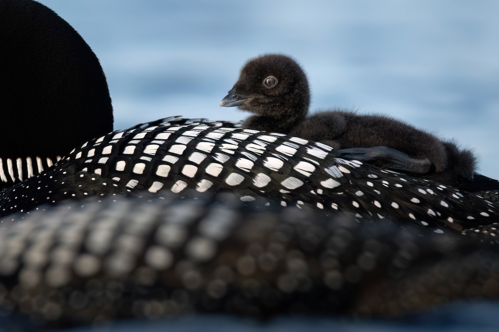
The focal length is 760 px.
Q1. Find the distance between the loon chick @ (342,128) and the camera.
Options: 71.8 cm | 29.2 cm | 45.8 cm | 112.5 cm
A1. 45.8 cm

